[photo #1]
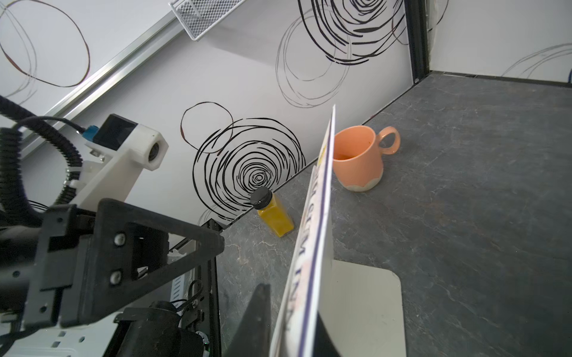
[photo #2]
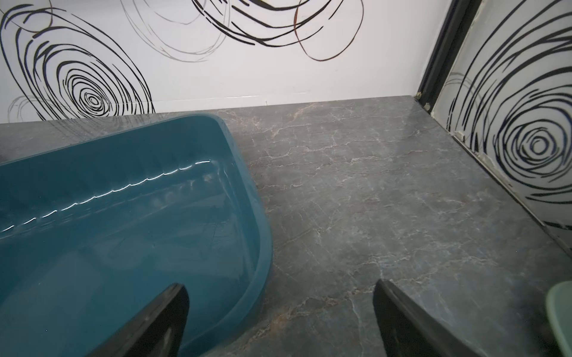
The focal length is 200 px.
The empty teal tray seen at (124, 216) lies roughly 0.235m from the fingertips.
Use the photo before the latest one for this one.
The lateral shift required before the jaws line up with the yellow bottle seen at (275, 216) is 0.012m to the left.
